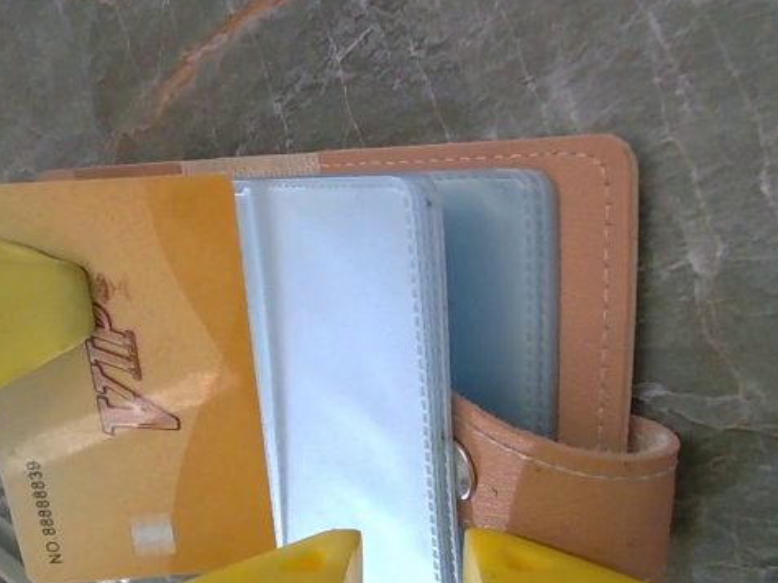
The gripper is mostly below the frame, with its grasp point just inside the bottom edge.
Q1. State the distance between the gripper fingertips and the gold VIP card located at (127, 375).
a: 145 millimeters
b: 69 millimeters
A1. b

